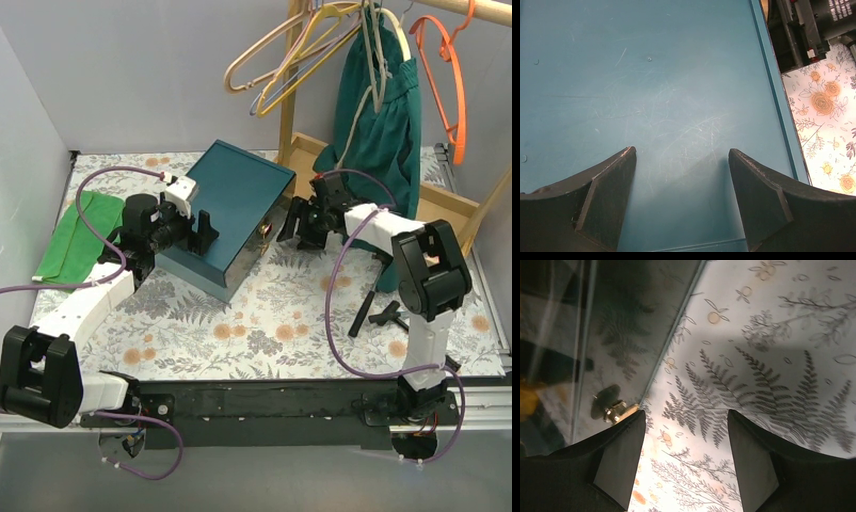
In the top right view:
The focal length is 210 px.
the surface at [822, 69] or the surface at [556, 99] farther away: the surface at [822, 69]
range the lid at [651, 78] to the surface at [822, 69]: 37.7 cm
3D dist the surface at [708, 238] to the surface at [672, 209]: 3.1 cm
